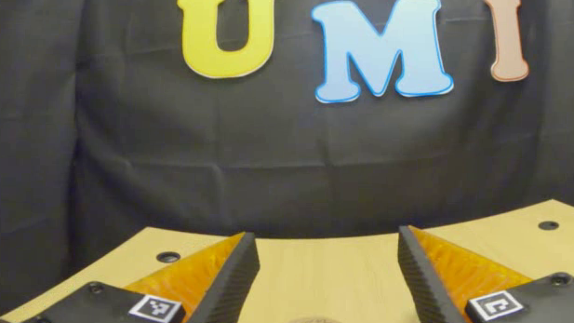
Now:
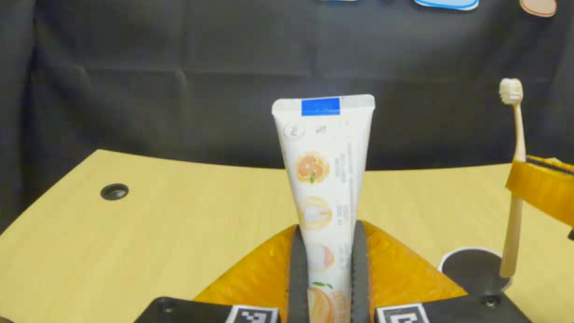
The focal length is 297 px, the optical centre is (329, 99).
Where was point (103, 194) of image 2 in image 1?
[159, 258]
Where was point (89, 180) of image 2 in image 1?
[142, 249]
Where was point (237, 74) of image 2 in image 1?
[264, 166]
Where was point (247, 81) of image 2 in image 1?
[273, 172]
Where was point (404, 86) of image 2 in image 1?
[402, 164]
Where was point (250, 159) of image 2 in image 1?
[280, 233]
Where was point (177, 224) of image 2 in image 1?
hidden
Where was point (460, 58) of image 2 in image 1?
[447, 132]
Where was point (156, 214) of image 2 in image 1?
hidden
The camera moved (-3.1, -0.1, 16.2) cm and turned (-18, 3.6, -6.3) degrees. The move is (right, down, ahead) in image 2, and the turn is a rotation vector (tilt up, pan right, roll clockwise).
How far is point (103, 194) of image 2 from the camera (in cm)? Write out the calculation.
Match in image 1: (159, 258)
Lens distortion: too large to triangulate
Estimated depth ≈ 41.9 cm
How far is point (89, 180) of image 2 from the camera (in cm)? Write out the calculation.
Match in image 1: (142, 249)
Lens distortion: too large to triangulate
Estimated depth ≈ 45.0 cm
